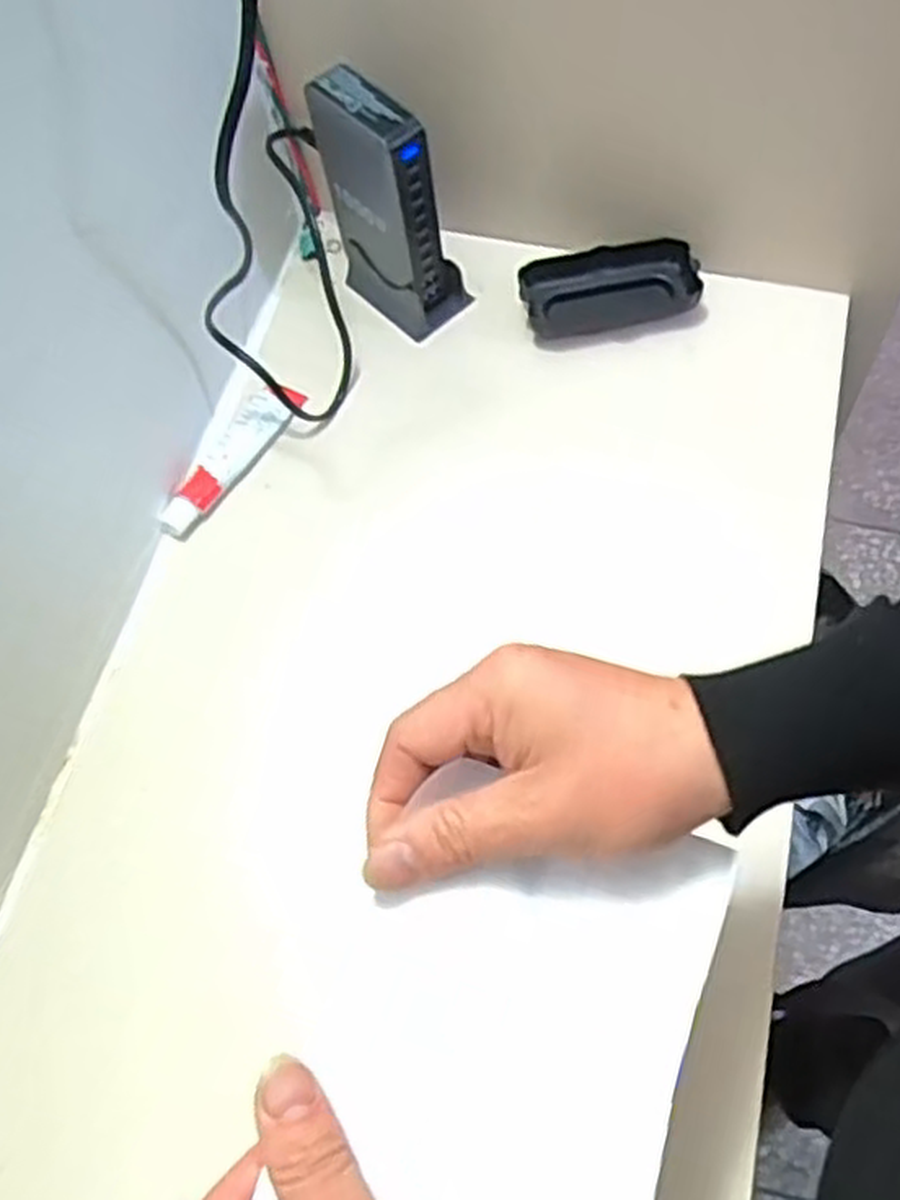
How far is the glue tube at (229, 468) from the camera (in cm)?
56.3
